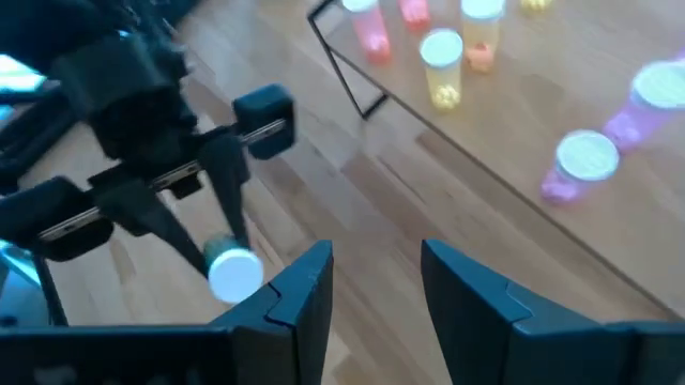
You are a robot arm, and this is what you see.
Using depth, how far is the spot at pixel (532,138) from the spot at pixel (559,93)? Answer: 4.0 centimeters
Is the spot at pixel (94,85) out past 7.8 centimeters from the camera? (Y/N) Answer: Y
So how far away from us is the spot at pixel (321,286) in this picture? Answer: 7.9 centimeters
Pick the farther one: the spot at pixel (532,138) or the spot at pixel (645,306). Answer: the spot at pixel (645,306)
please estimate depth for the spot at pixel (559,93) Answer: 25.1 centimeters
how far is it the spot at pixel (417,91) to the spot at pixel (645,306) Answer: 29.2 centimeters
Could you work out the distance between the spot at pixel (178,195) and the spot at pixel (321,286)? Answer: 22.2 centimeters
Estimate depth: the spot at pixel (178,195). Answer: 26.2 centimeters
